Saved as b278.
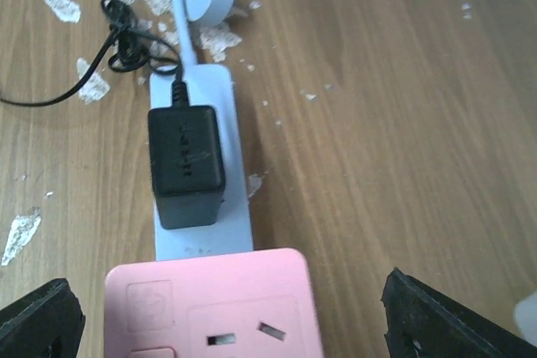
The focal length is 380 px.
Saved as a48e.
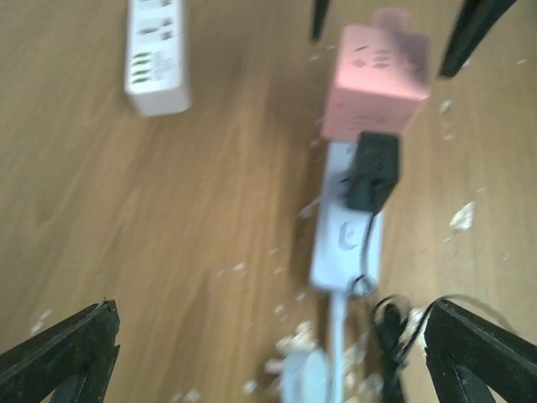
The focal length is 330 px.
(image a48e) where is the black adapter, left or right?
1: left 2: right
2: right
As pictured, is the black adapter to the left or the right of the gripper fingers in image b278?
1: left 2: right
1: left
